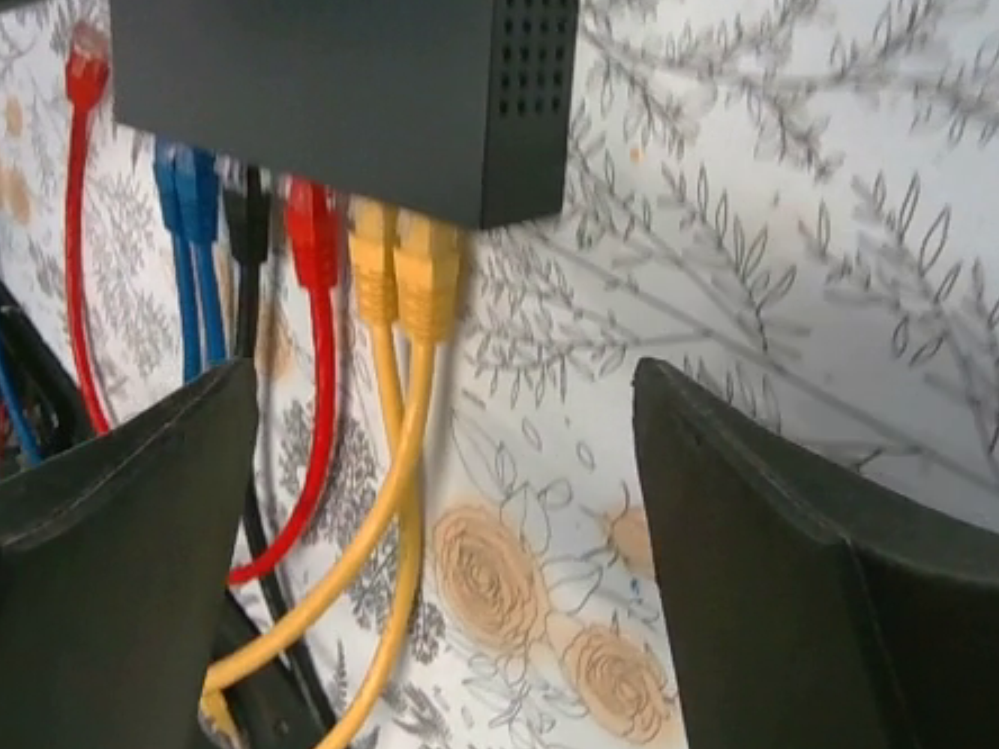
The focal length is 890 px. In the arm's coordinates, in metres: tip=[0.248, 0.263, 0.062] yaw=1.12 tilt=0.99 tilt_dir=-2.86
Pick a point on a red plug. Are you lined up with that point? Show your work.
Red plug: at (86, 66)
Where the gripper would land if lowered straight down: (611, 327)
Gap right in the picture: about -0.209 m
Gap up in the picture: about 0.055 m
Picture right, in the arm's axes = (cos(yaw), sin(yaw)) = (cos(1.12), sin(1.12)) = (0.436, 0.900)
Picture up, in the arm's axes = (-sin(yaw), cos(yaw)) = (-0.900, 0.436)
Move = gap right * picture right + gap up * picture up = -0.209 * (0.436, 0.900) + 0.055 * (-0.900, 0.436) = (-0.141, -0.164) m
Target = tip + move = (0.248, 0.263) + (-0.141, -0.164) = (0.107, 0.099) m
Distance to move = sqrt((-0.141)^2 + (-0.164)^2) = 0.216 m
Lined up (within 0.02 m)? 0.216 >= 0.02, so no
